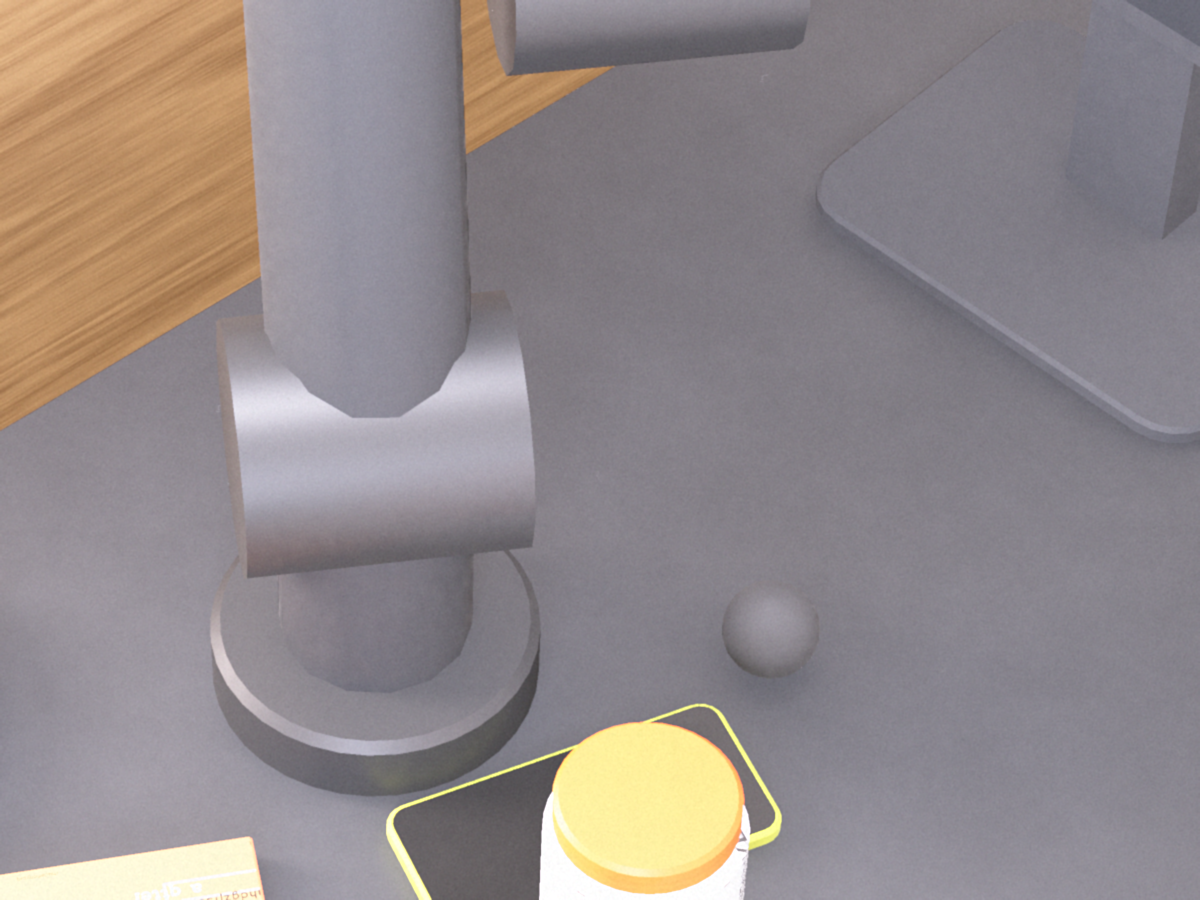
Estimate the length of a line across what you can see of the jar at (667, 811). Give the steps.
True size ≈ 7.2 cm
Opposite edges: (545, 811), (745, 811)
Size in the image = 745 - 545 = 200 px
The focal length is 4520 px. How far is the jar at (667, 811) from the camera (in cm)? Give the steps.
Depth = focal length · true size / size in the image = 4520 · 7.2 / 200 = 162.7 cm
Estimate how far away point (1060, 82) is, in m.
2.060
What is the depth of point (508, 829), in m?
1.778
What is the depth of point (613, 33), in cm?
165.5
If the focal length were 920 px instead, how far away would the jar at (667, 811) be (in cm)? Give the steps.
Depth = focal length · true size / size in the image = 920 · 7.2 / 200 = 33.1 cm
